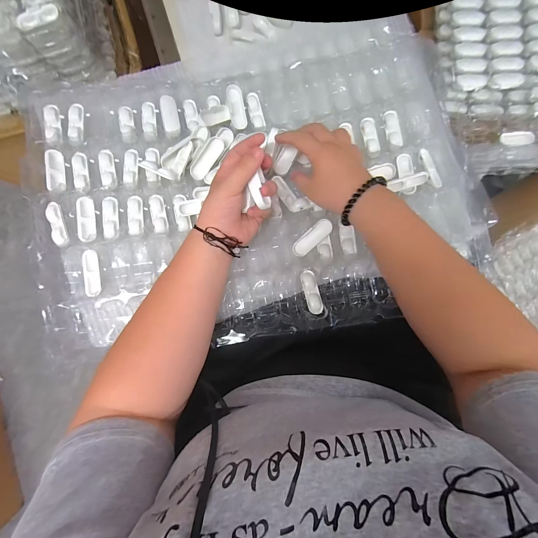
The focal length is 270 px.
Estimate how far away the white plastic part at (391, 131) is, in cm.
40.6
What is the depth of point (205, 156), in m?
0.383
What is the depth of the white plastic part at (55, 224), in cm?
36.0
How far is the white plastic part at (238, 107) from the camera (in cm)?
41.3
